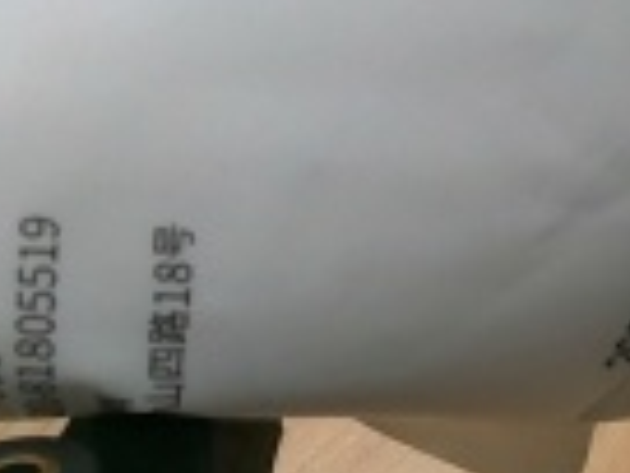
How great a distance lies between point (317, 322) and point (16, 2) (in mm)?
25

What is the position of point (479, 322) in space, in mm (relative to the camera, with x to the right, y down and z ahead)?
(10, 5, 63)

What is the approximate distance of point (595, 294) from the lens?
0.063m

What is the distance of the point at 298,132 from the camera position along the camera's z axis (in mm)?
57

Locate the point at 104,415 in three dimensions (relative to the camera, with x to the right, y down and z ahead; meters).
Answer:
(-0.013, 0.012, 0.066)

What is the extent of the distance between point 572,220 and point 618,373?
0.59 inches

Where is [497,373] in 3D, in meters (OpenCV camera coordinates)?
(0.012, 0.009, 0.066)

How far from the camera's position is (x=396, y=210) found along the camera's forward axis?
0.192 ft

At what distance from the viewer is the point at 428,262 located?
0.196 feet

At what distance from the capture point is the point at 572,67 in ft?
0.188

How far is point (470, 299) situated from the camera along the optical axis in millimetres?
62

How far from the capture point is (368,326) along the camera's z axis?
0.062 meters

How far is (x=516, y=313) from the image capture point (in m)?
0.063

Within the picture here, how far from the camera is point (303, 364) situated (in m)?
0.063

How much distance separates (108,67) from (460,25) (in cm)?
1.9
